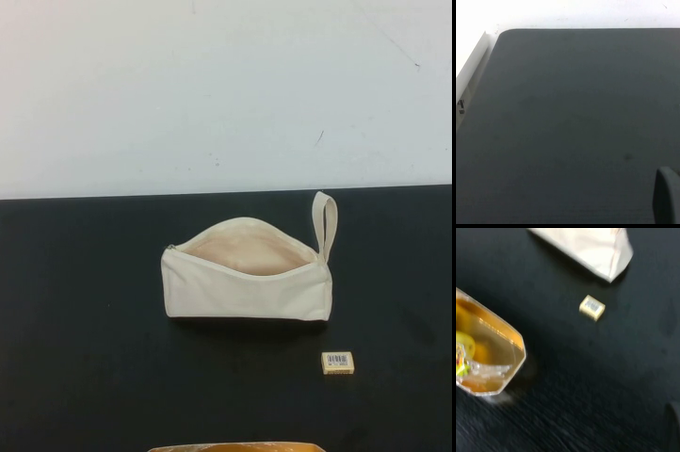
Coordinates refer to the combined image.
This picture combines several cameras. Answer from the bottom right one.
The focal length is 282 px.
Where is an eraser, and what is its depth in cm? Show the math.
Location: (592, 307)
Edges: (582, 301), (601, 314)
Size in pixels = √((601 − 582)² + (314 − 301)²) = 23 px
Real size ≈ 3.7 cm
Distance from the camera = focal length × real size ÷ size in pixels = 282 × 3.7 ÷ 23 = 45.4 cm
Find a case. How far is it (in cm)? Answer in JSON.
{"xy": [591, 247], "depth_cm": 45.2}
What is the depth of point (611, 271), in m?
0.45
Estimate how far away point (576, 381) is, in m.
0.41
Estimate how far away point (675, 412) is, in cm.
10.6
